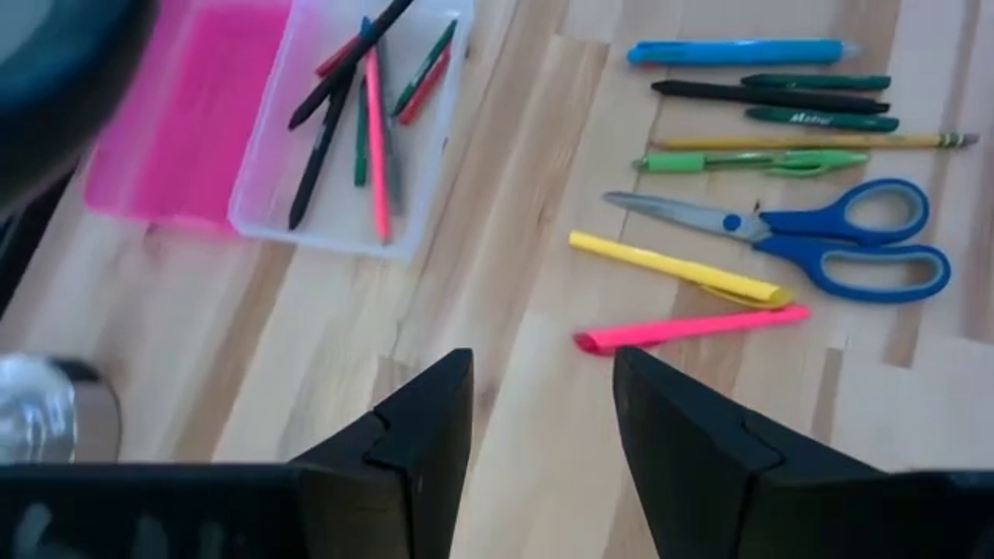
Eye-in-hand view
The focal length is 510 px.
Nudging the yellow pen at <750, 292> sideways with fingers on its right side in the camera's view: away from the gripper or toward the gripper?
toward the gripper
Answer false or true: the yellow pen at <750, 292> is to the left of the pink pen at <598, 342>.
false
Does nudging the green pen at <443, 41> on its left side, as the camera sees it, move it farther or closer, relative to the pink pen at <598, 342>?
closer
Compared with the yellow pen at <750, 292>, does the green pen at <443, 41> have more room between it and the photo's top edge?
no
